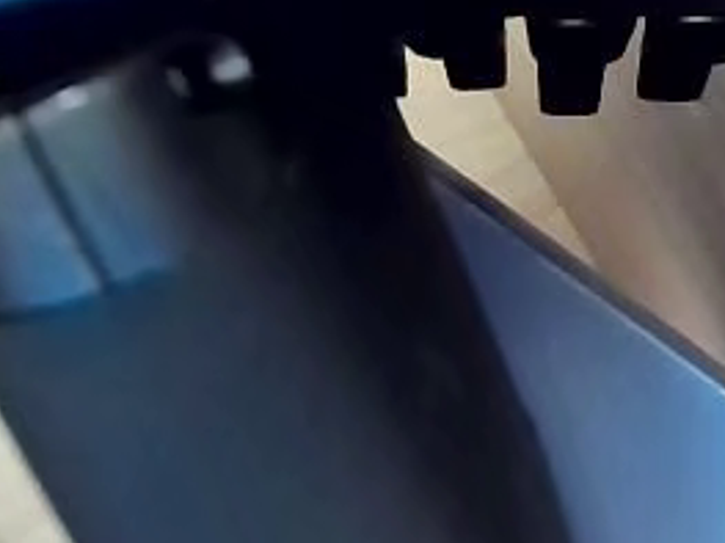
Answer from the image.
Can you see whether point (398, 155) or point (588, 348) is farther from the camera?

Point (588, 348)

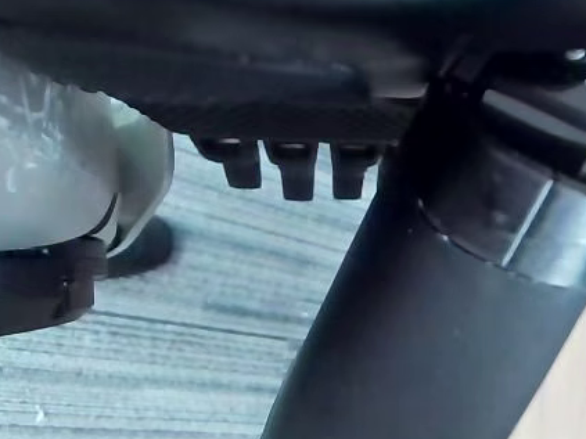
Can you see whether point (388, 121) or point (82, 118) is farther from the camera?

Point (82, 118)

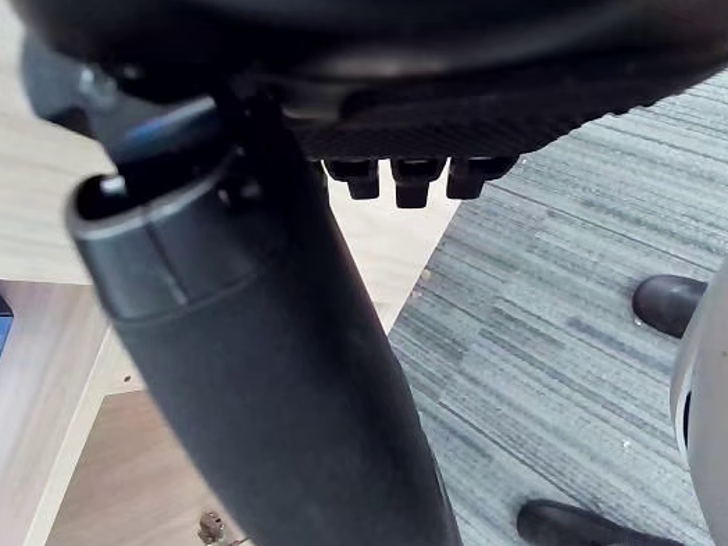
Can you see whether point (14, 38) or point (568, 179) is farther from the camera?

Point (568, 179)

